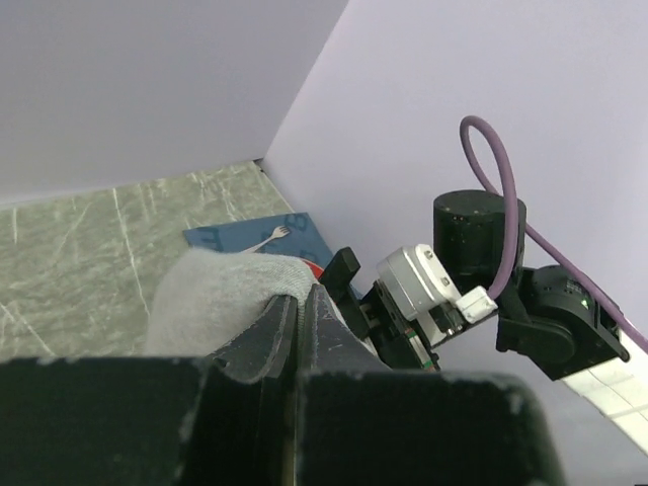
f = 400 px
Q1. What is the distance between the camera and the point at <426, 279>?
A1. 0.238 meters

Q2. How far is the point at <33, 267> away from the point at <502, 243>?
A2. 0.610 meters

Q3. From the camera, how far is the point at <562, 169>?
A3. 0.571 meters

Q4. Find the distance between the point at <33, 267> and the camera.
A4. 0.561 meters

